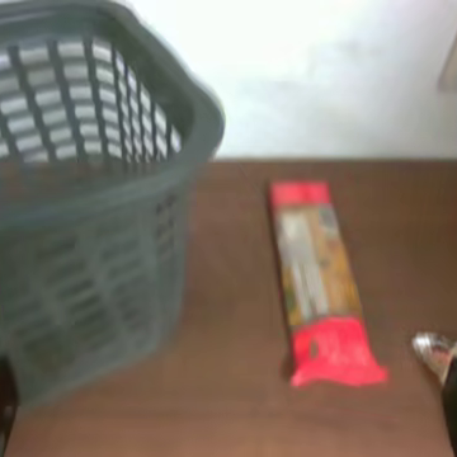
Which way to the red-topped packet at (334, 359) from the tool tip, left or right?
That's right.
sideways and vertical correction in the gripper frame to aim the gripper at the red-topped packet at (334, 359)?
Go 0.100 meters right and 0.222 meters down.
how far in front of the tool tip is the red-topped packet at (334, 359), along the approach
About 0.250 meters.
